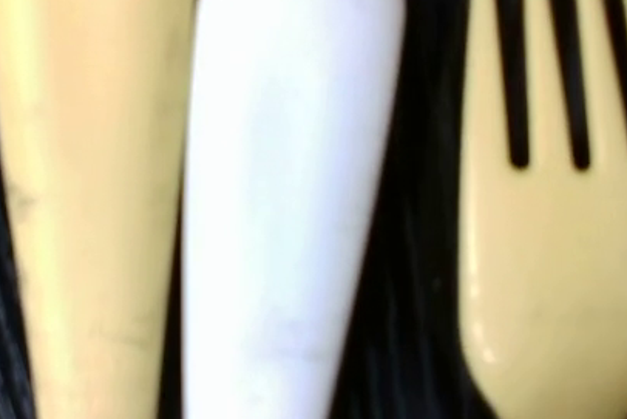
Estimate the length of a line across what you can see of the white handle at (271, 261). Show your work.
Actual size ≈ 2.0 cm
Opposite edges: (182, 256), (361, 268)
Size in pixels = √((361 − 182)² + (268 − 256)²) = 179 px
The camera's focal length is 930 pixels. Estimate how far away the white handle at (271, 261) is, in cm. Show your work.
Distance from the camera = focal length × actual size / size in pixels = 930 × 2.0 / 179 = 10.4 cm
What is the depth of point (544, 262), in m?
0.101
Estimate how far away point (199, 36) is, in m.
0.095
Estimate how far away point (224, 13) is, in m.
0.093
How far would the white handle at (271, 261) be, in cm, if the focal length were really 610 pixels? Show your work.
Distance from the camera = focal length × actual size / size in pixels = 610 × 2.0 / 179 = 6.8 cm
